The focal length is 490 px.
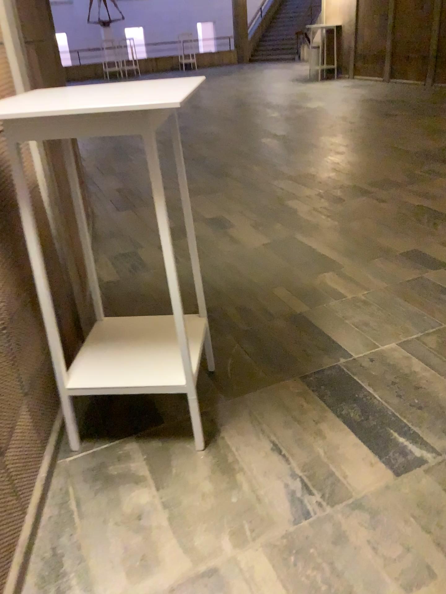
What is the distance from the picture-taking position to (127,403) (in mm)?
1980

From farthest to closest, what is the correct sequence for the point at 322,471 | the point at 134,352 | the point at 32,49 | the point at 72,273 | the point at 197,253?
1. the point at 197,253
2. the point at 32,49
3. the point at 72,273
4. the point at 134,352
5. the point at 322,471

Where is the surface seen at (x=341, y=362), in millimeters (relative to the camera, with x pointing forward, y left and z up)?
(2145, -520, -311)

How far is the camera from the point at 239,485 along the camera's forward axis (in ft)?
5.26

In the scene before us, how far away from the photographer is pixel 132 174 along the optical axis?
4887 mm

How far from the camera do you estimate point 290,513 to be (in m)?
1.50

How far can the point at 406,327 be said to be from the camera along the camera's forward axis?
2338mm

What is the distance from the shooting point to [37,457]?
167cm

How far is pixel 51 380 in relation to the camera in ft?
6.09

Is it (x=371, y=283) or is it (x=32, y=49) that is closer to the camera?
(x=32, y=49)

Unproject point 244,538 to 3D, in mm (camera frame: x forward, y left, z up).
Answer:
(1437, -64, -724)

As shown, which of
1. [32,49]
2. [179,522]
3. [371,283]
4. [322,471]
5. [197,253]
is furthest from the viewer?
[197,253]

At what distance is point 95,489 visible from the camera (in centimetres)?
162

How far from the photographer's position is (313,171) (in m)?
4.66

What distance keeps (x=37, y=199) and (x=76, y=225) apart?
1.07 feet

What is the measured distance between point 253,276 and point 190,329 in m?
1.05

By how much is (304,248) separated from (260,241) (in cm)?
32

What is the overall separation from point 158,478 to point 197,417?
0.24 m

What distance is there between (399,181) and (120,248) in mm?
2491

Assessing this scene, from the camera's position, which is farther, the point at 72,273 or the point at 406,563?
the point at 72,273

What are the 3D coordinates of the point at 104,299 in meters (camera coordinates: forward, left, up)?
(2.78, 0.66, -0.05)

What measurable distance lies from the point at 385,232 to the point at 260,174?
1672 mm

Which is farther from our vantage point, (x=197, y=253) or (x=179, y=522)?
(x=197, y=253)
